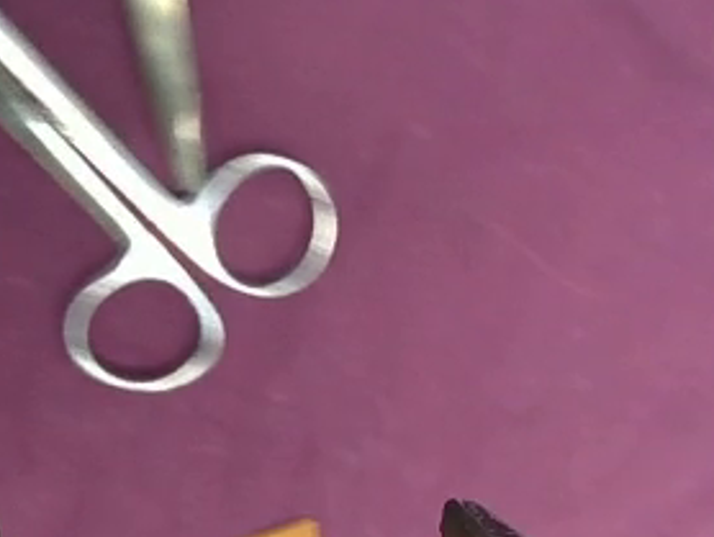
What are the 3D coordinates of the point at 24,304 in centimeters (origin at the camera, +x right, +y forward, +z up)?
(-6.1, 18.1, -0.7)

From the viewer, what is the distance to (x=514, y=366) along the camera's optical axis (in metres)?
0.247

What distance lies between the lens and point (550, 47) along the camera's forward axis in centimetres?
20.7

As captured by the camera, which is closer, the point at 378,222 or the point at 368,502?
the point at 378,222

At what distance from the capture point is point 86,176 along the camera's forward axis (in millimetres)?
175

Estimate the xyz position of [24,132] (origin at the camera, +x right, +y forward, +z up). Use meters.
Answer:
(-0.056, 0.166, 0.023)

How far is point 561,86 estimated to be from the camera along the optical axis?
0.698 ft

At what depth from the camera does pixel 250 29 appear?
0.580ft

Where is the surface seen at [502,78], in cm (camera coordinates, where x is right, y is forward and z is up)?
(2.8, 20.5, 3.7)

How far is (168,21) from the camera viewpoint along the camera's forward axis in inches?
6.61

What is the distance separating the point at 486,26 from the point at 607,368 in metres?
0.105

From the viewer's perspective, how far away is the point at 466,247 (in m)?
0.222

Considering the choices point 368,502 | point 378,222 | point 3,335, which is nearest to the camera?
point 3,335

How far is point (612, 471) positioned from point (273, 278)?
5.26 inches

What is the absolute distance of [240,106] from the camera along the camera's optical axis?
182mm

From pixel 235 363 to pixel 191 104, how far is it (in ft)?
0.191

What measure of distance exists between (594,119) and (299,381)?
0.084m

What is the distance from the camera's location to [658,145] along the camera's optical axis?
9.18 inches

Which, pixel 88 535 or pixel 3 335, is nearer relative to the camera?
pixel 3 335

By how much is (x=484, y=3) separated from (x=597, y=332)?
0.313ft

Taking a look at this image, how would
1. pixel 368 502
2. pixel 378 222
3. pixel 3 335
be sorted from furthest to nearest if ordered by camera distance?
pixel 368 502, pixel 378 222, pixel 3 335

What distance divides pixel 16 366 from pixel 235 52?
0.234 ft
